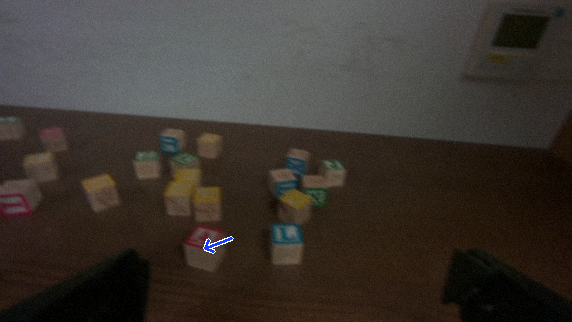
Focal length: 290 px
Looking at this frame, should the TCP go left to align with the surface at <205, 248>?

yes

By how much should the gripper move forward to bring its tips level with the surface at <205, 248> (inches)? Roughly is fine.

6

